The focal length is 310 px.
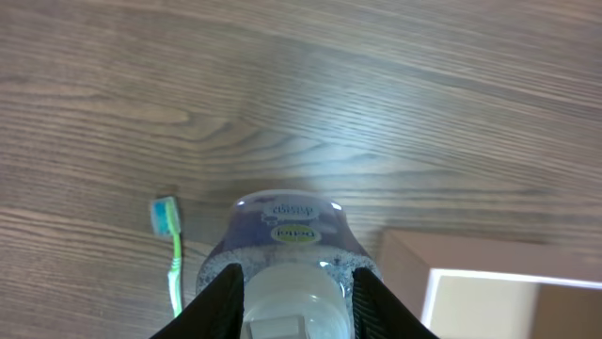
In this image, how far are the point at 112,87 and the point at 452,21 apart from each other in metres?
0.334

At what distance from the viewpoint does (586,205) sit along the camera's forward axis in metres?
0.330

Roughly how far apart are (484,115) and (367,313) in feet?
1.002

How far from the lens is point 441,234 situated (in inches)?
12.62

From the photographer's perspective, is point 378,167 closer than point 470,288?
Yes

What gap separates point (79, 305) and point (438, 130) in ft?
1.313

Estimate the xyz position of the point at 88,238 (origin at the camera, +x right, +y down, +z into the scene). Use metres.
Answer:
(-0.208, 0.066, 0.294)

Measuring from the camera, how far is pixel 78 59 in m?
0.278

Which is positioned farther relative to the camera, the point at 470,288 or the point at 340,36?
the point at 470,288

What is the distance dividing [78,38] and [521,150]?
448 mm

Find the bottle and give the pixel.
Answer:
[286,226]

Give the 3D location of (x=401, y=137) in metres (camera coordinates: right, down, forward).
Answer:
(0.099, -0.033, 0.307)

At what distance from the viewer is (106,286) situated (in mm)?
300

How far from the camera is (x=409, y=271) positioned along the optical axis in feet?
0.811

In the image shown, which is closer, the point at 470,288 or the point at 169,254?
the point at 169,254

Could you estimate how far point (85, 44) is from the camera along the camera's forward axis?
277 mm

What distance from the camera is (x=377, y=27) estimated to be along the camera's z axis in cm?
29.5

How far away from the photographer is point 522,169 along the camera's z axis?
320 mm
